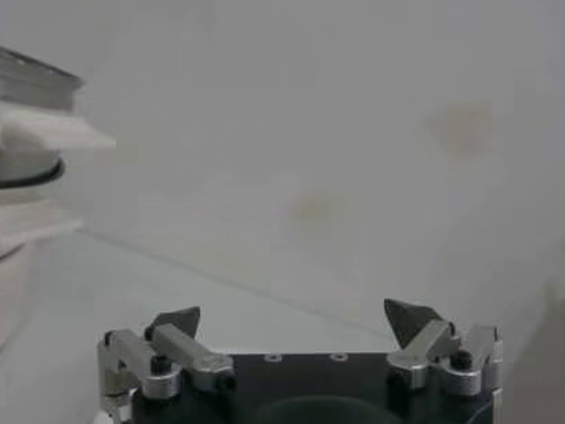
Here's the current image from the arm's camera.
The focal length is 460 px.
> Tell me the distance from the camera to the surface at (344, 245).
around 64.0cm
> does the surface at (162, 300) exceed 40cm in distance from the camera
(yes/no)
yes
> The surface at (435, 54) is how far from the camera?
around 59.1cm
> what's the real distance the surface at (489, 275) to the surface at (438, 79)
around 28.3cm
